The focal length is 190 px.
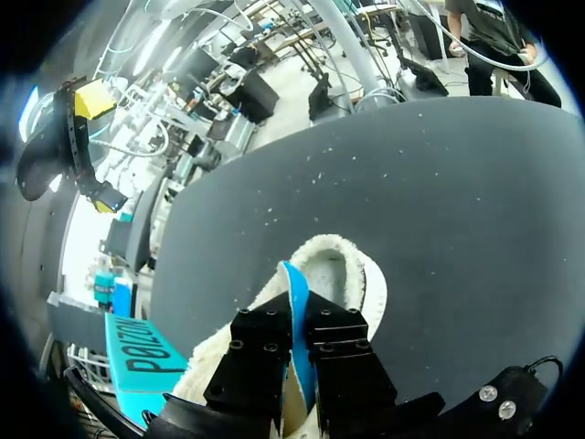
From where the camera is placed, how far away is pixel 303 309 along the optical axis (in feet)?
0.301

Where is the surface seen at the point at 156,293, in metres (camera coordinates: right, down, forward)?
(-0.395, 0.190, 0.412)

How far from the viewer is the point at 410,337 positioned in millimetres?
114

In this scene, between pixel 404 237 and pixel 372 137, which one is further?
pixel 372 137

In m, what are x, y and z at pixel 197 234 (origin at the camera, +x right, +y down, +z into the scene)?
(-0.197, 0.018, 0.345)

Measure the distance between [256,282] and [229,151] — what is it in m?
1.911

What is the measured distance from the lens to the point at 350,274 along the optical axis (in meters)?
0.114

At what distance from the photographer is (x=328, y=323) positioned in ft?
0.247

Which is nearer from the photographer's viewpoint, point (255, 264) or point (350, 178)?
point (350, 178)

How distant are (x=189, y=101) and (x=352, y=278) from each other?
8.722 feet

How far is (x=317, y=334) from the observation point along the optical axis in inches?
2.80

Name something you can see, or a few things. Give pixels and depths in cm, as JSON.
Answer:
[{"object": "thin blue insole", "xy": [292, 307], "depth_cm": 9.0}]

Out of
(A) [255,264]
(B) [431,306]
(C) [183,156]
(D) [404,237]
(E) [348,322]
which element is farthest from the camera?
(C) [183,156]

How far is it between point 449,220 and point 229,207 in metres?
0.302

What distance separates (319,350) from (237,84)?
220.6 centimetres

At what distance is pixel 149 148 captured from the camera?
8.632 ft

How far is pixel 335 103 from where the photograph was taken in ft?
2.958

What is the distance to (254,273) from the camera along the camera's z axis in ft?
0.737
